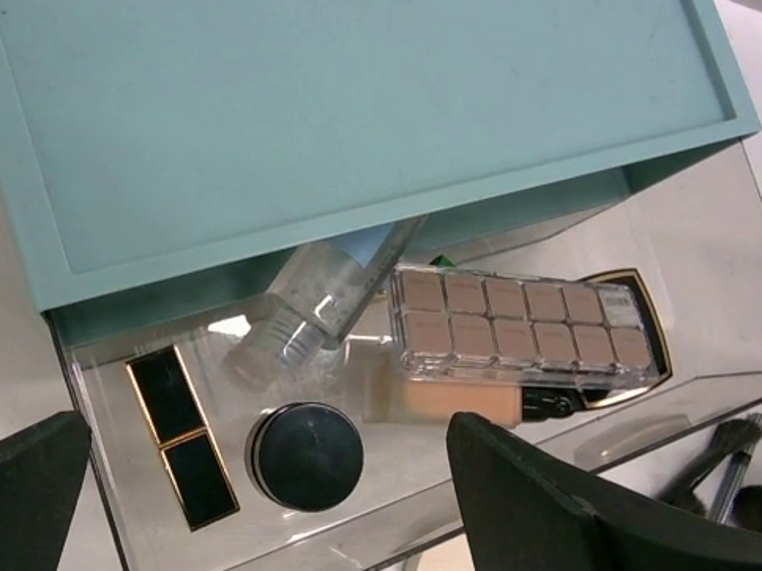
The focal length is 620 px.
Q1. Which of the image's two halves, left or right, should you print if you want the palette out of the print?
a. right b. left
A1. b. left

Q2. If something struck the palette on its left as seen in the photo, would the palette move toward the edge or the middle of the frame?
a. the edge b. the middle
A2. a. the edge

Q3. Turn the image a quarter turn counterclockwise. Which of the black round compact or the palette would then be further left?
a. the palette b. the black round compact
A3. a. the palette

